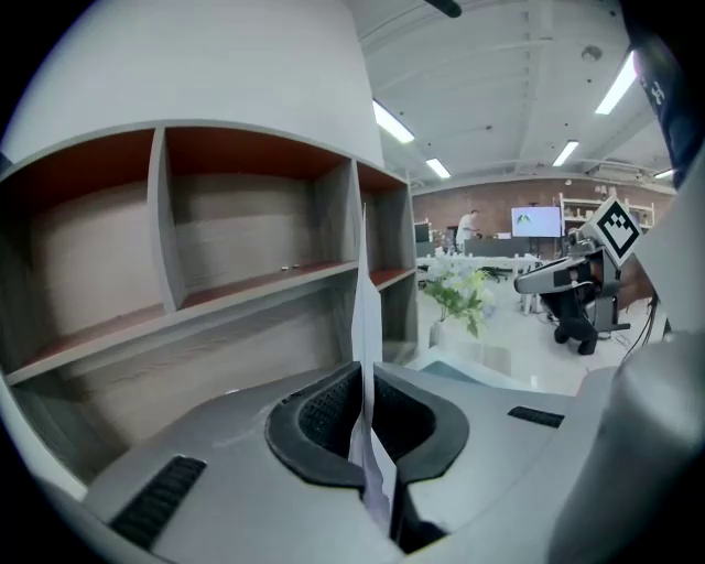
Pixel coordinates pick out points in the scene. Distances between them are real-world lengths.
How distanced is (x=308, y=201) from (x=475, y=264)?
225.9cm

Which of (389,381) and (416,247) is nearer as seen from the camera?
(389,381)

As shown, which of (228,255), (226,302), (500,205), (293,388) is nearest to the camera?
(293,388)

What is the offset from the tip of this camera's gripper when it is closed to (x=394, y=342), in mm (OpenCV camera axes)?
(143, 184, 496)

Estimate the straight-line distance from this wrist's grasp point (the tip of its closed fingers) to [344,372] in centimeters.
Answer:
2.4

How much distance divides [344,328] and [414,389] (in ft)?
1.226

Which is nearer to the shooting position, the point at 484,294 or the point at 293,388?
the point at 293,388

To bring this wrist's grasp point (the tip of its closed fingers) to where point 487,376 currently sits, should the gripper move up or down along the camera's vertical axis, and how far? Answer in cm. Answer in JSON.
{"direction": "down", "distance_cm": 17.2}

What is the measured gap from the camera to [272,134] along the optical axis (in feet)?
0.568

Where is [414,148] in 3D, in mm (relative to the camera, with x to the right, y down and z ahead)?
(1119, -2495, 2564)

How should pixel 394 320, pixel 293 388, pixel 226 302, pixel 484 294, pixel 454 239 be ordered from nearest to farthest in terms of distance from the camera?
pixel 293 388, pixel 226 302, pixel 484 294, pixel 394 320, pixel 454 239

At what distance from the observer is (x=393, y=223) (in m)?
0.533

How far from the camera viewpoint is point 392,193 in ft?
1.656

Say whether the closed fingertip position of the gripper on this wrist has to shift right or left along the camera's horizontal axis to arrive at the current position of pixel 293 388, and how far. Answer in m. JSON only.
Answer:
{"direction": "left", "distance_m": 0.038}

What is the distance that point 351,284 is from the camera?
1.200 feet

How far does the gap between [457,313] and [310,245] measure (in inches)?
15.61

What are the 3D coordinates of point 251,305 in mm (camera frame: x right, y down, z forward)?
(-195, 48, 282)

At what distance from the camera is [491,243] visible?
1.772 meters

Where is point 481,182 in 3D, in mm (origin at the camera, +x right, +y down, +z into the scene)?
(3255, -2523, 3314)

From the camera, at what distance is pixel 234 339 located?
10.38 inches

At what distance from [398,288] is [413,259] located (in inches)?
4.80

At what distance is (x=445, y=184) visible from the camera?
12.533ft

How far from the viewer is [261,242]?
299mm

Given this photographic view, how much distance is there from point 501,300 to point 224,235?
3.243 meters

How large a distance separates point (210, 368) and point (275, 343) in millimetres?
139

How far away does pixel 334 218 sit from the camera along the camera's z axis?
0.352 m
